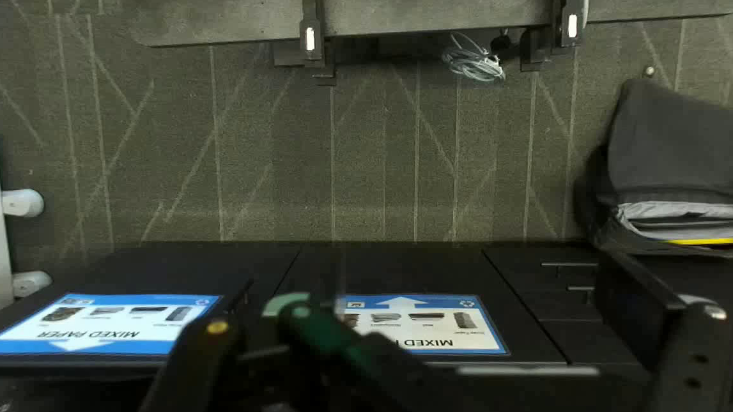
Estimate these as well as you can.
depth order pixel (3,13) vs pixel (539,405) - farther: pixel (3,13)
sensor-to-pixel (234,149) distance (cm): 127
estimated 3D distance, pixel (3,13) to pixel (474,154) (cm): 127
